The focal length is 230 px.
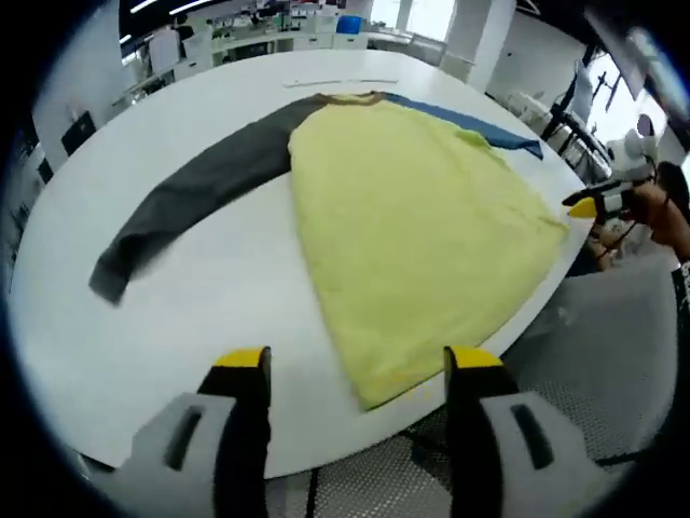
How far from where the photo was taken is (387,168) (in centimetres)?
25.2

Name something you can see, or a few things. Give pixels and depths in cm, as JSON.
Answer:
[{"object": "white table", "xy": [216, 291], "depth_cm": 15.9}, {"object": "shirt", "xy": [415, 232], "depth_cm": 20.9}]

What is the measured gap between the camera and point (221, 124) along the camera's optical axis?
0.291m

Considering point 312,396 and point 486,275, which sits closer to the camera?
point 312,396

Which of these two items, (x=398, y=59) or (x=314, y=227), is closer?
(x=314, y=227)

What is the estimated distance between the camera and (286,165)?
23.9cm

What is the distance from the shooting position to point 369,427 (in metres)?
0.123

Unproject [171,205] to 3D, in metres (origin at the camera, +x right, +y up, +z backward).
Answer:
(-0.208, 0.055, -0.192)

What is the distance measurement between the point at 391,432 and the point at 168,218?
0.940 feet

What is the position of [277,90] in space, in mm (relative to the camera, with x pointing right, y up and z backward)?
(-168, 354, -379)

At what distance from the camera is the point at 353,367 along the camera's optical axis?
143 millimetres

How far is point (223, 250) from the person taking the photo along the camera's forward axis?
0.178 m

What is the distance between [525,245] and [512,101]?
3.229 metres

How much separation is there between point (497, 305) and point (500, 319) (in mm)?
14

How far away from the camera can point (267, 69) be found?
494mm

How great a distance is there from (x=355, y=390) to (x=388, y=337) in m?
0.046

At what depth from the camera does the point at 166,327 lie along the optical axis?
0.441 ft

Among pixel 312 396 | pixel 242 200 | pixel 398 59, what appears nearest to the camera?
pixel 312 396
